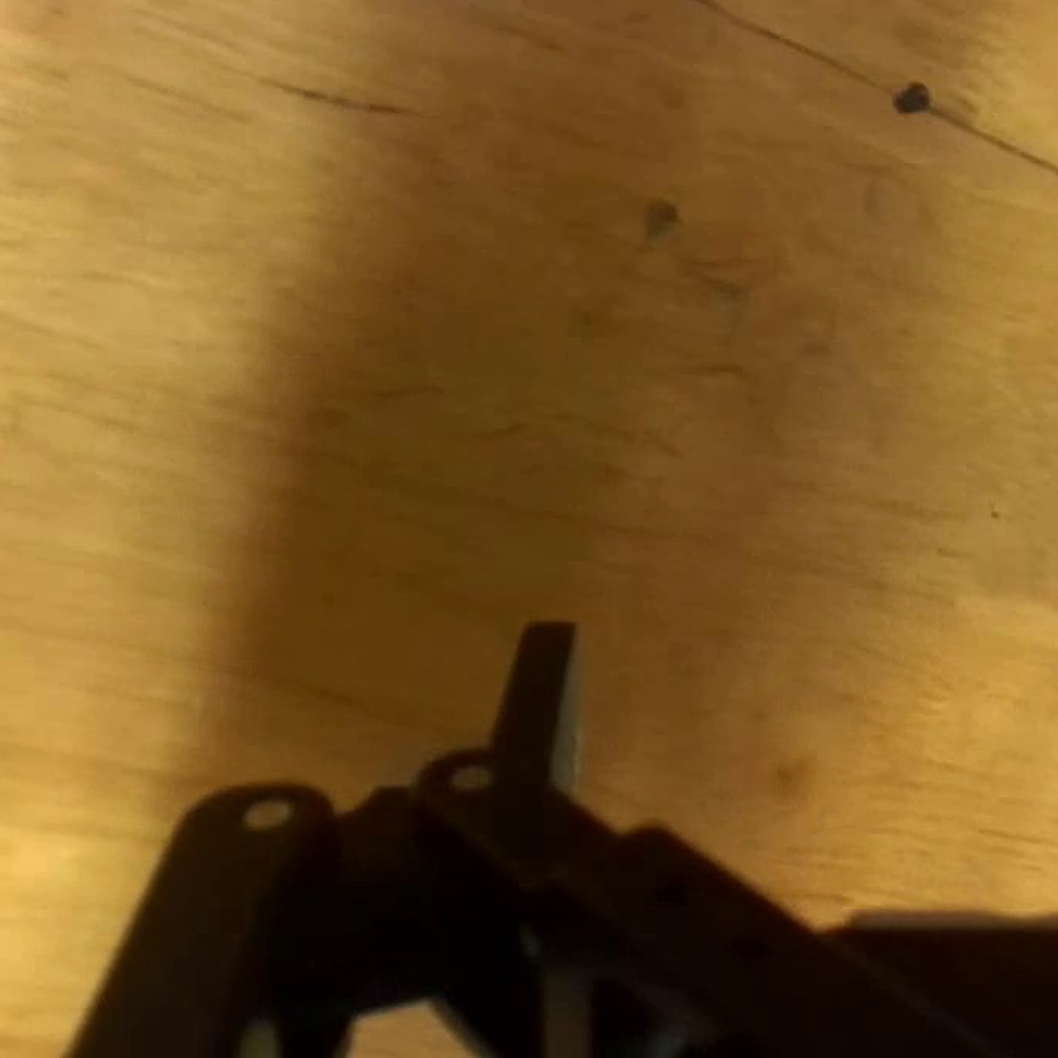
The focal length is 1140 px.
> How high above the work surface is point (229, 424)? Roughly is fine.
0 inches
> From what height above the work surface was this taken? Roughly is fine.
7 inches
